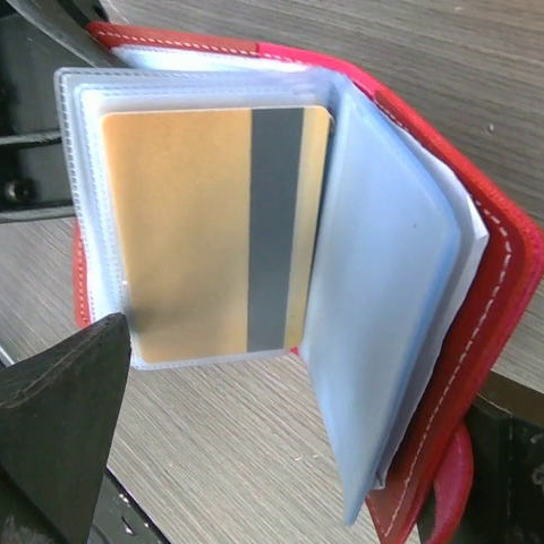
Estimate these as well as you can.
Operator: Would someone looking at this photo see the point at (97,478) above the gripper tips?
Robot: No
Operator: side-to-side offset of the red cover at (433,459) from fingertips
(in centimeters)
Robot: Right by 3.7 cm
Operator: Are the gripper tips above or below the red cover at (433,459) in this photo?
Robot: Above
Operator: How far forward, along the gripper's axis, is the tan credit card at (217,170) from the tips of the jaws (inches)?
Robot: 0.4 in
